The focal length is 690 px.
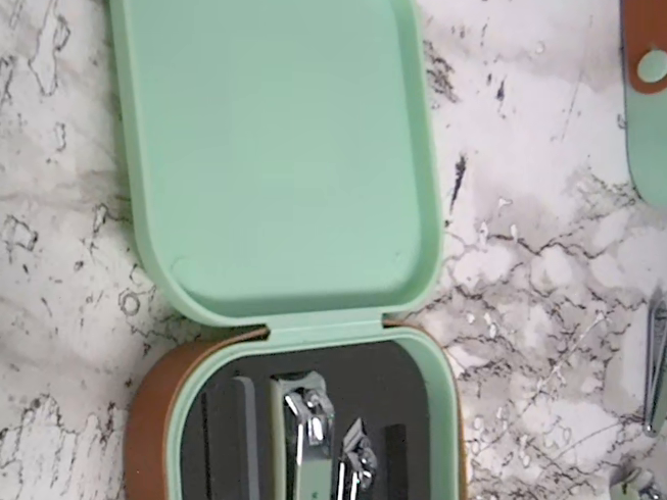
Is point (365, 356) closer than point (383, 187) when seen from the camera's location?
Yes

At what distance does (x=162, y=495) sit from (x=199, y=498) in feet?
0.05

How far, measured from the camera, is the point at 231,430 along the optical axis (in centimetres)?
16.9

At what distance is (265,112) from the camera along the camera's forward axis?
0.661 ft

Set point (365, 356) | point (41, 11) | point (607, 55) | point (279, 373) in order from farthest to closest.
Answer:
1. point (607, 55)
2. point (365, 356)
3. point (279, 373)
4. point (41, 11)

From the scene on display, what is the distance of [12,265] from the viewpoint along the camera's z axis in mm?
142

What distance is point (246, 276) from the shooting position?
19.1 centimetres

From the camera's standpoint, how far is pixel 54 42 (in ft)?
0.51

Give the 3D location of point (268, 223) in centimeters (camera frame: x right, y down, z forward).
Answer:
(-1.9, -0.7, 19.9)

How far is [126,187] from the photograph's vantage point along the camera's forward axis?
6.53 inches

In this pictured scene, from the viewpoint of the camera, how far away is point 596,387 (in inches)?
12.69

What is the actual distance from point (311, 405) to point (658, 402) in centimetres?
22.3

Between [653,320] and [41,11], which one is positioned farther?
[653,320]

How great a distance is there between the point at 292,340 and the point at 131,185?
5.6 centimetres

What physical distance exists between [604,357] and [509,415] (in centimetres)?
6.9

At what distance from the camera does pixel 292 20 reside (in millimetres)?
210

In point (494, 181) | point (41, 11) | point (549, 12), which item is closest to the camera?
point (41, 11)

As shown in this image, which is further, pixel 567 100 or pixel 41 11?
pixel 567 100

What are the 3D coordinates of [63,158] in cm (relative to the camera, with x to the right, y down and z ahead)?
(-6.2, -2.1, 15.4)

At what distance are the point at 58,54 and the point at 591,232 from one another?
0.23m

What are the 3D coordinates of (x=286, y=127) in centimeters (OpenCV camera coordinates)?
(-1.5, -3.2, 20.7)

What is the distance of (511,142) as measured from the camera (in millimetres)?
285

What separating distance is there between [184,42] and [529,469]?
199mm
